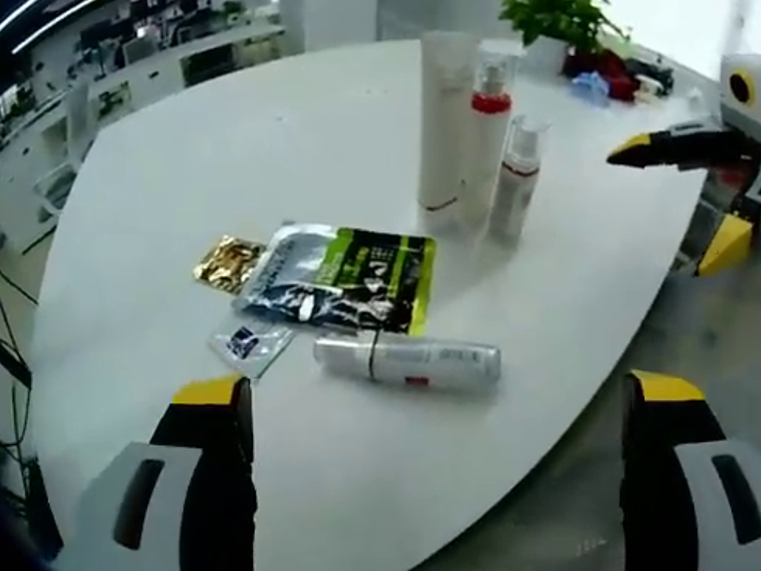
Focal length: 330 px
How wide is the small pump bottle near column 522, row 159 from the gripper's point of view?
3.4 cm
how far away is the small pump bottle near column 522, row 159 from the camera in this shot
25.8 cm
